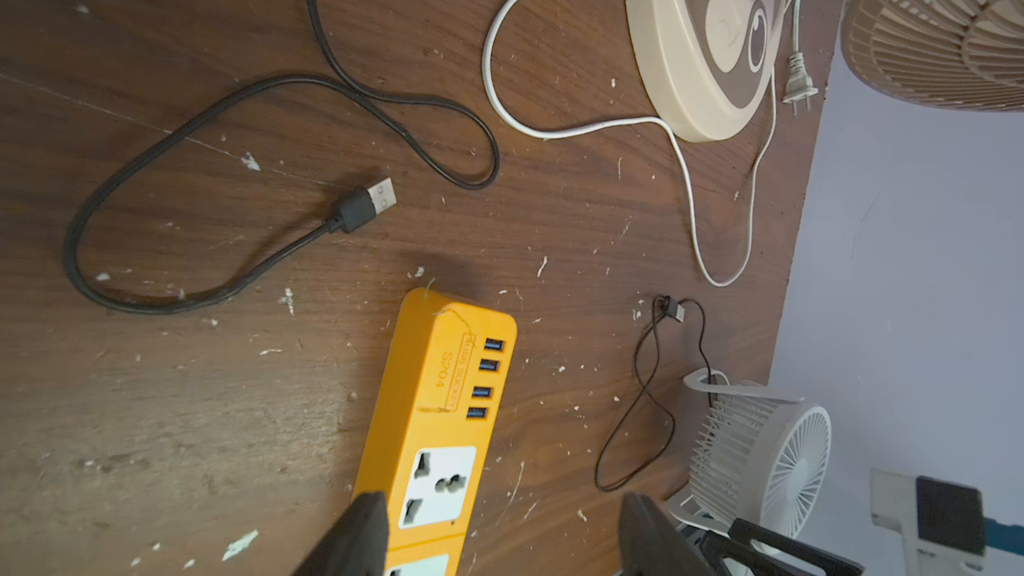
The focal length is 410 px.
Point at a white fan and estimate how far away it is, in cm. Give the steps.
Pixel: (764, 442)
Endpoints: (694, 448), (826, 465)
Size in pixels = sqrt((826 - 694)**2 + (465 - 448)**2) = 133 px
Real size ~ 11.2 cm
Depth = focal length * real size / size in pixels = 410 * 11.2 / 133 = 34.5 cm
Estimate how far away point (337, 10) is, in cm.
16.0
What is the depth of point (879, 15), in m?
0.202
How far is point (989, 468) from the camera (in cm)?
45.5
